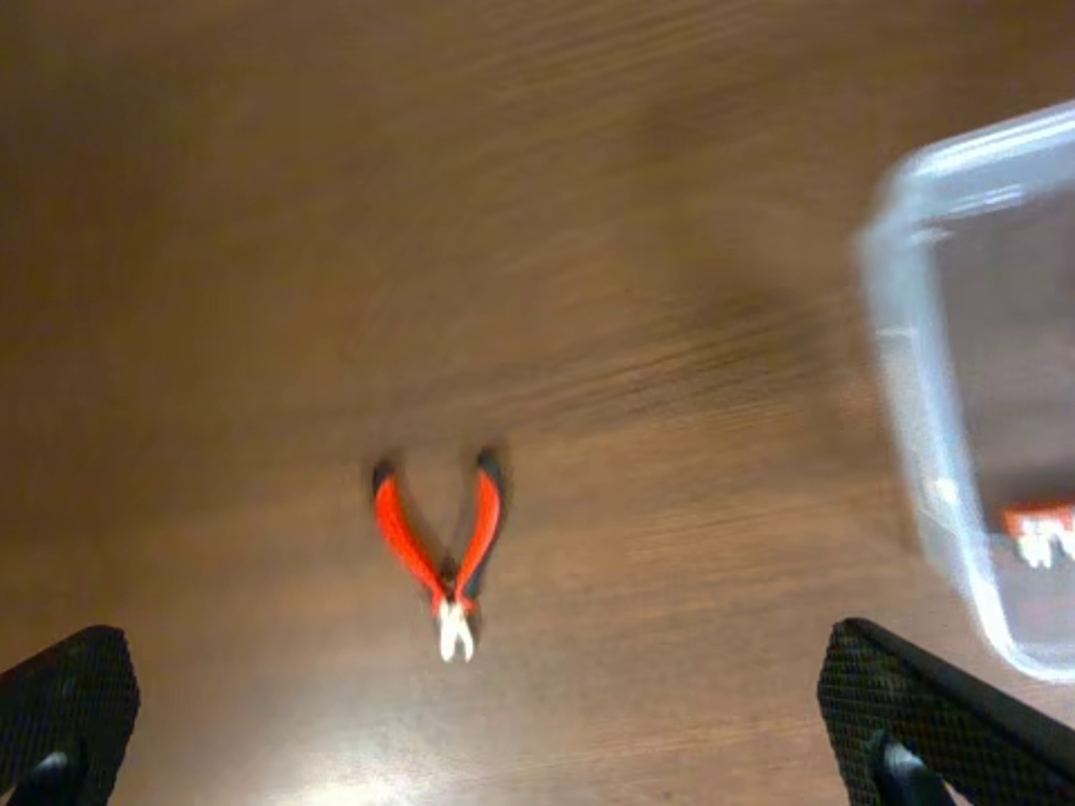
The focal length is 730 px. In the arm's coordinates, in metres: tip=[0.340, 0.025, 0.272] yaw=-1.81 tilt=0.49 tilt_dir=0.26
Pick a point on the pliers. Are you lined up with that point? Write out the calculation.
Pliers: pixel (453, 592)
Where the gripper would land: (619, 457)
Offset right in the picture: about -0.084 m
Offset up in the picture: about -0.073 m
Picture right, in the arm's axes = (cos(yaw), sin(yaw)) = (cos(-1.81), sin(-1.81)) = (-0.237, -0.972)
Picture up, in the arm's axes = (-sin(yaw), cos(yaw)) = (0.972, -0.237)
Move = offset right * picture right + offset up * picture up = -0.084 * (-0.237, -0.972) + (-0.073) * (0.972, -0.237) = (-0.051, 0.099) m
New position = tip + move = (0.340, 0.025) + (-0.051, 0.099) = (0.289, 0.124) m
Length of the move = sqrt((-0.051)^2 + 0.099^2) = 0.111 m
Lined up (within 0.02 m)? 0.111 >= 0.02, so no
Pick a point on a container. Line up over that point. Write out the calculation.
Container: pixel (1031, 272)
Where the gripper would land: (619, 457)
Offset right in the picture: about 0.181 m
Offset up in the picture: about 0.089 m
Picture right, in the arm's axes = (cos(yaw), sin(yaw)) = (cos(-1.81), sin(-1.81)) = (-0.237, -0.972)
Picture up, in the arm's axes = (-sin(yaw), cos(yaw)) = (0.972, -0.237)
Move = offset right * picture right + offset up * picture up = 0.181 * (-0.237, -0.972) + 0.089 * (0.972, -0.237) = (0.044, -0.197) m
New position = tip + move = (0.340, 0.025) + (0.044, -0.197) = (0.384, -0.172) m
Length of the move = sqrt(0.044^2 + (-0.197)^2) = 0.202 m
Lined up before moving (within 0.02 m)? 0.202 >= 0.02, so no
